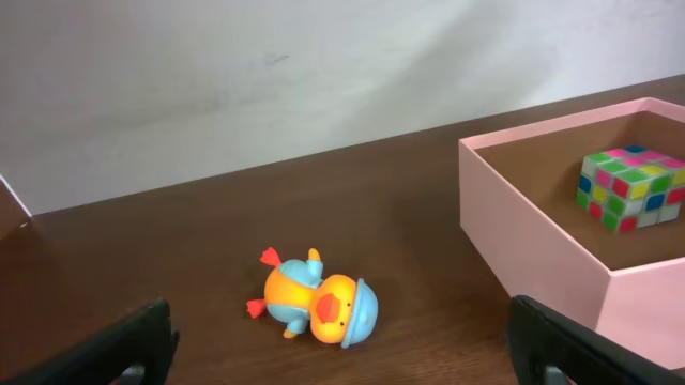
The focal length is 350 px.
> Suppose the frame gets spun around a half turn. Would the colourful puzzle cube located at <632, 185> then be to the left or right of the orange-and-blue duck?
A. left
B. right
A.
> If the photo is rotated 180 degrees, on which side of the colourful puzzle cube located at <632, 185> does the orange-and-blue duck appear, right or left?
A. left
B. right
B.
